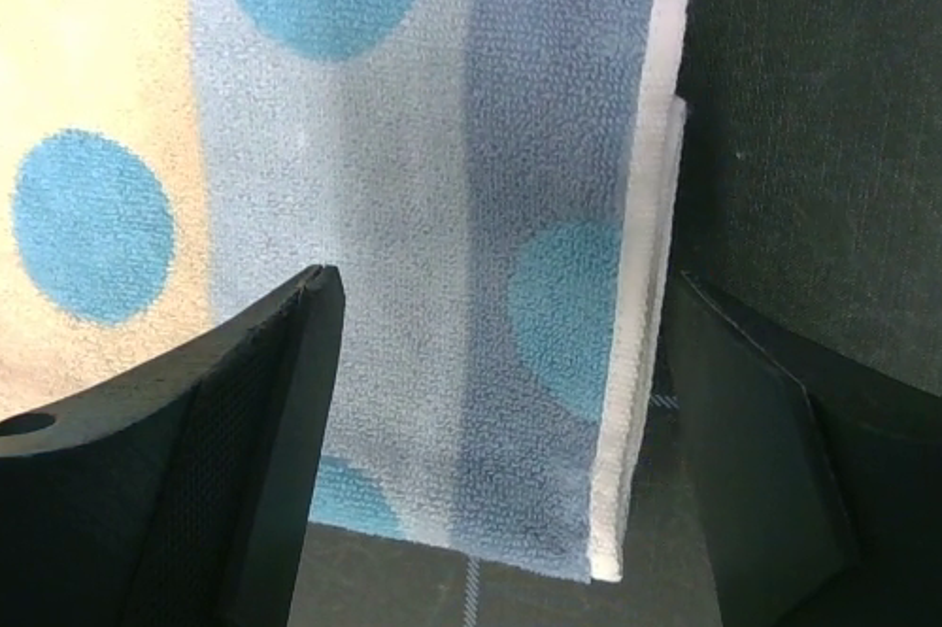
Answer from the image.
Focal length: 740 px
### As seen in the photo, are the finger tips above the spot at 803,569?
yes

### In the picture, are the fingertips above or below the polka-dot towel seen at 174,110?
below

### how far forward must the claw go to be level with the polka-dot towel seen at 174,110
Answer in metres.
0.037 m

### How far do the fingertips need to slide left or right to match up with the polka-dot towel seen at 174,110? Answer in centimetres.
left: 7.1 cm

